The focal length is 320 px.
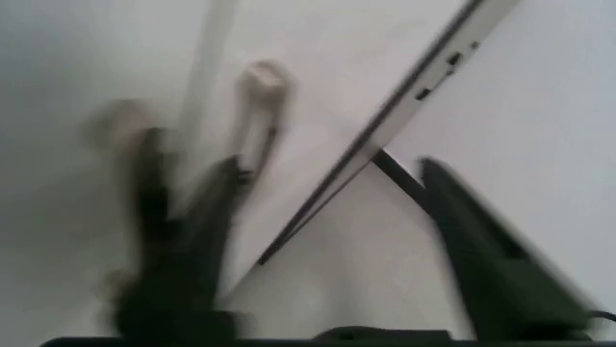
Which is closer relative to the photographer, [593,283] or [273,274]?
[273,274]

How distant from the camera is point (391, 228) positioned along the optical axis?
107.5cm

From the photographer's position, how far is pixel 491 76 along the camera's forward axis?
0.94 metres

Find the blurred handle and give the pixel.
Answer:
[252,125]

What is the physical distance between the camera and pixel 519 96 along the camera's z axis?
93.4cm

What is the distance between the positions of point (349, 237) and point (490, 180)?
0.55 m

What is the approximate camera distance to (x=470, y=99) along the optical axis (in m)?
1.00

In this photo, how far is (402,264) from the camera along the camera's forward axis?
1.01 meters

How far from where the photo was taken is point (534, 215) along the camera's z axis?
1.05m

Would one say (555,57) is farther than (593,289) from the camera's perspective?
No

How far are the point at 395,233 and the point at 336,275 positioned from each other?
31.9 cm

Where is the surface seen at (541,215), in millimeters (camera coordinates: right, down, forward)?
(794, 130, 1045)

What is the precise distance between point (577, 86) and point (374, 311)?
33.20 inches

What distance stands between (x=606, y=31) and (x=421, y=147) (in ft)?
1.84

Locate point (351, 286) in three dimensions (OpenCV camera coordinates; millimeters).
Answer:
(123, 301, 856)

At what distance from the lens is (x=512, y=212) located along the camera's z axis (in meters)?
1.09

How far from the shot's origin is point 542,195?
1018mm
